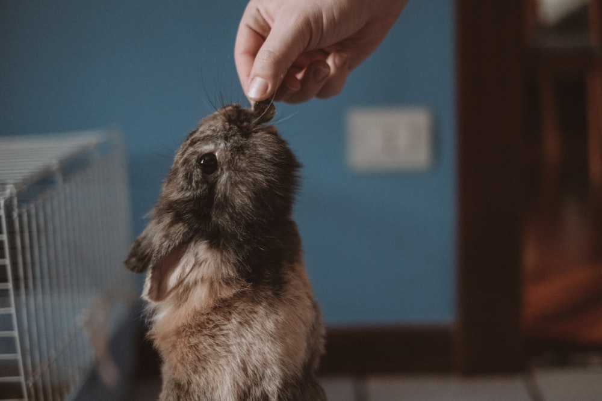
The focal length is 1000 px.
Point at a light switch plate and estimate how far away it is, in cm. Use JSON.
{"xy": [390, 139], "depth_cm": 138.9}
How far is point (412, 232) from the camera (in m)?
1.43
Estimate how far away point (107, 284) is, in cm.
135.7
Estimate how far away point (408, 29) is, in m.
1.35
